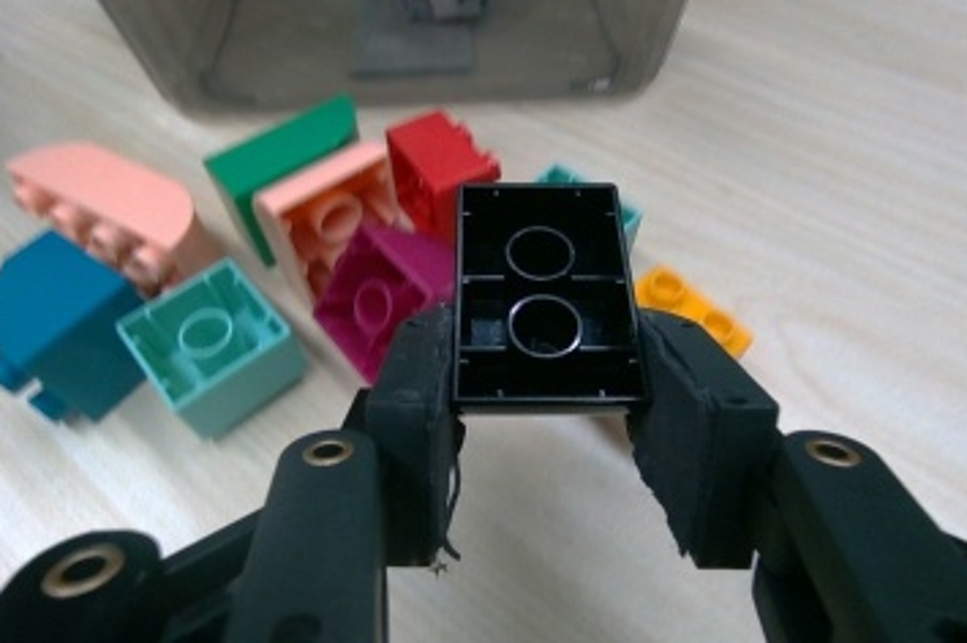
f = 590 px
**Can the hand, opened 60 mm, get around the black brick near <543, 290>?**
yes

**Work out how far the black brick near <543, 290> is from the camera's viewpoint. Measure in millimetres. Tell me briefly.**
97 mm or so.

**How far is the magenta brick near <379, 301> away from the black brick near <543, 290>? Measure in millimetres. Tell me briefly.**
It comes to 71 mm.

